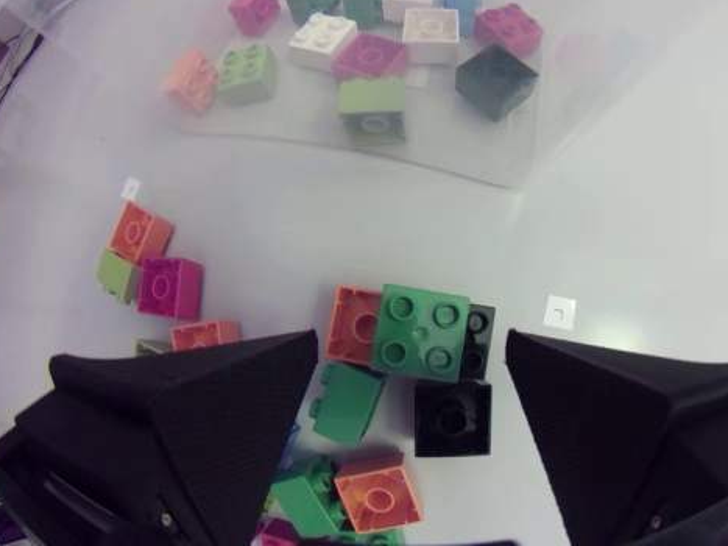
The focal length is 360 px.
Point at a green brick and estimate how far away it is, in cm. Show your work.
Location: (423, 331)
Edges: (413, 378), (427, 290)
Apparent span = sqrt((427 - 413)^2 + (378 - 290)^2) = 89 px
Actual span ≈ 3.2 cm
Depth = focal length * actual span / apparent span = 360 * 3.2 / 89 = 12.9 cm
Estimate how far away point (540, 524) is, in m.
0.14
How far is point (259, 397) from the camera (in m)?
0.07
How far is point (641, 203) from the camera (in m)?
0.17
